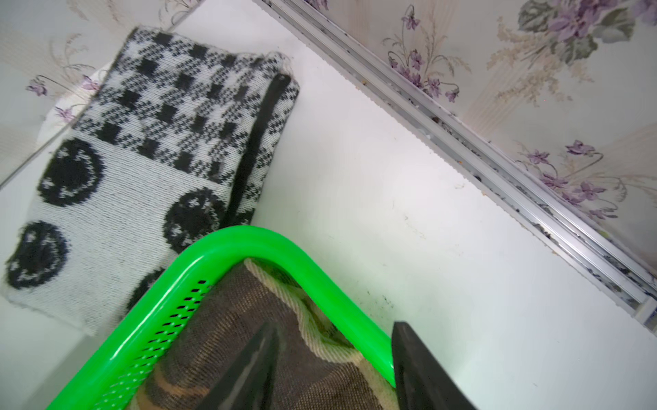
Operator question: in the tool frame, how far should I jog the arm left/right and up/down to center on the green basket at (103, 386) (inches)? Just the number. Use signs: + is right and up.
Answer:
[-5.8, -3.1]
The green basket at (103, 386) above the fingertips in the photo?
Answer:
no
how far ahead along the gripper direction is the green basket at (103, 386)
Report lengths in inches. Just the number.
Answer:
0.8
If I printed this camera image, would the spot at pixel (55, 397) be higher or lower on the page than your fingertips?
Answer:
lower
